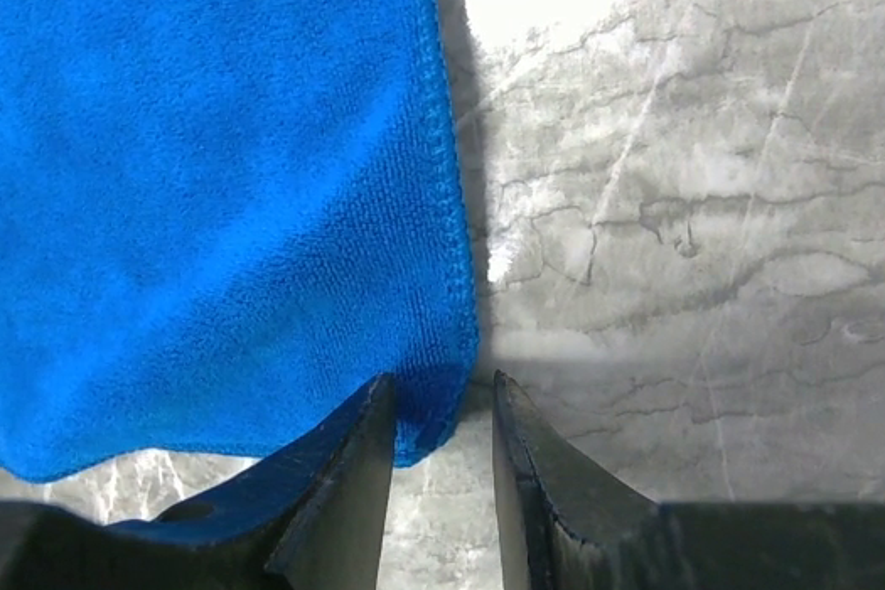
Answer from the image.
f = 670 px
From this vantage point, how far off is the blue towel at (x=166, y=164)? [meters]
Around 0.163 m

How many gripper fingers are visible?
two

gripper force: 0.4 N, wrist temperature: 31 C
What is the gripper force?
0.4 N

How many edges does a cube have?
twelve

Left or right of the gripper: the blue towel at (x=166, y=164)?
Left

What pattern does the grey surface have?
marble-like veins

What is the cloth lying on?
a grey veined surface

